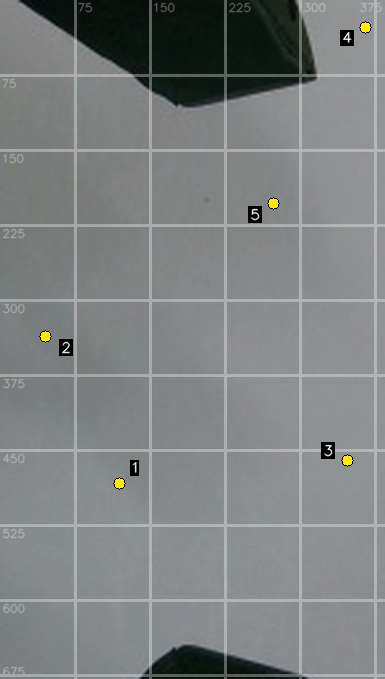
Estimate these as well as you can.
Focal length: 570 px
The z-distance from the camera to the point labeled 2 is 7 inches.
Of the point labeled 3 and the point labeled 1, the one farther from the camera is the point labeled 3.
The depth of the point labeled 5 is 8 inches.
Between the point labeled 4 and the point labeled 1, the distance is 8 inches.
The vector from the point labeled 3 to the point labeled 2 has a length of 5 inches.
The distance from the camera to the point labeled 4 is 9 inches.
